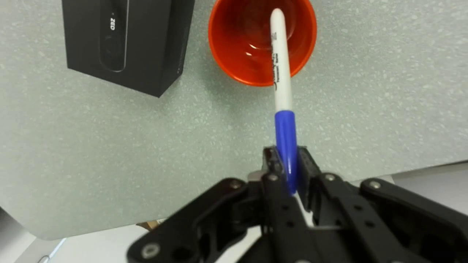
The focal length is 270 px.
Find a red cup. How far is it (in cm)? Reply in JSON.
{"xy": [239, 18], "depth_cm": 27.4}
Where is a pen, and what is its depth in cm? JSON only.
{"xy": [285, 122], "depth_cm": 16.7}
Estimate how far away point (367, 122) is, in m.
0.333
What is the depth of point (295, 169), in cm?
15.8
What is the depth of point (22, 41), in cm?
35.9
